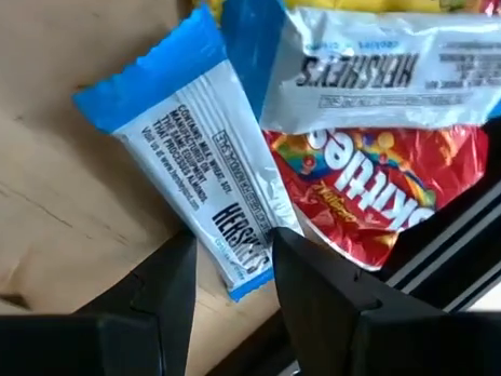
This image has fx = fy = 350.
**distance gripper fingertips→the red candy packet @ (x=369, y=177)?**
About 4.5 centimeters

